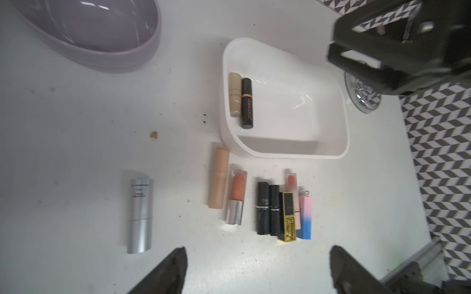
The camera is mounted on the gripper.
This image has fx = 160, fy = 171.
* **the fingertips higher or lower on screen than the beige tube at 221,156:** Lower.
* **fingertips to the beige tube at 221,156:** 0.168 m.
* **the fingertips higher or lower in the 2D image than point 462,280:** Higher.
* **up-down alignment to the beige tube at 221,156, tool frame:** Down 0.023 m.
